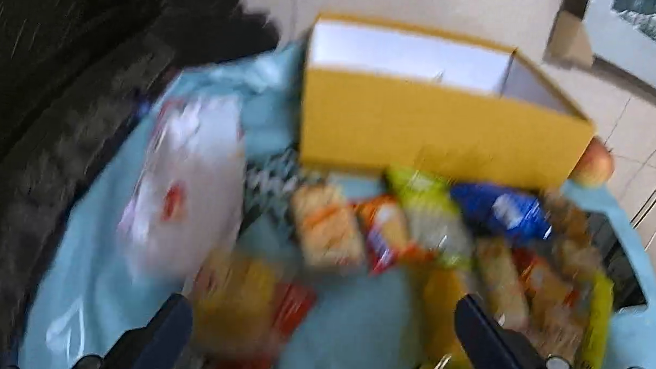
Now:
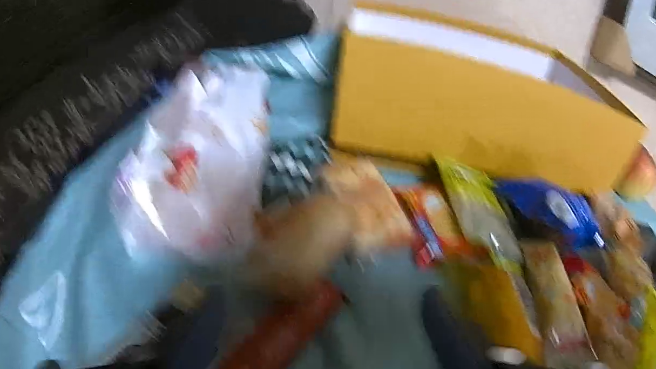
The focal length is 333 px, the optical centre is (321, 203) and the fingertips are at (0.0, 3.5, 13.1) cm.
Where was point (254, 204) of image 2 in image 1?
[234, 227]
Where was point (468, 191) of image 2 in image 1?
[422, 198]
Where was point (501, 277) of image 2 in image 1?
[451, 274]
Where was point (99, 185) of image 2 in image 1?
[99, 219]
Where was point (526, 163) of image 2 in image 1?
[480, 165]
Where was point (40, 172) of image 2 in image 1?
[45, 214]
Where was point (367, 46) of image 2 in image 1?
[326, 78]
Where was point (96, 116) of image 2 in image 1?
[87, 150]
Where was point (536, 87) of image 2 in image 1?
[485, 103]
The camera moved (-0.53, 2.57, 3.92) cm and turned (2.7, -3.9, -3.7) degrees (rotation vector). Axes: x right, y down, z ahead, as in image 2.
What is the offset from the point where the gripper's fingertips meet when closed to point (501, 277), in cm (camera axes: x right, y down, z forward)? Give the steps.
Match in image 1: (451, 274)
Lens distortion: too large to triangulate
Depth ≈ 18.2 cm
Right of the camera ≈ 11.2 cm
Down from the camera ≈ 4.6 cm
Offset = (right, down, depth) - fingertips = (11.2, 4.6, 18.2) - (0.0, 3.5, 13.1) = (11.2, 1.1, 5.1) cm
Would the fingertips close on that exact spot? no
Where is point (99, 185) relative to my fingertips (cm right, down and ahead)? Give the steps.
Match in image 1: (99, 219)
Lens distortion: too large to triangulate
Depth ≈ 22.3 cm
Right of the camera ≈ -17.7 cm
Down from the camera ≈ -1.5 cm
Offset = (right, down, depth) - fingertips = (-17.7, -1.5, 22.3) - (0.0, 3.5, 13.1) = (-17.7, -5.0, 9.2) cm
Would the fingertips close on that exact spot? no
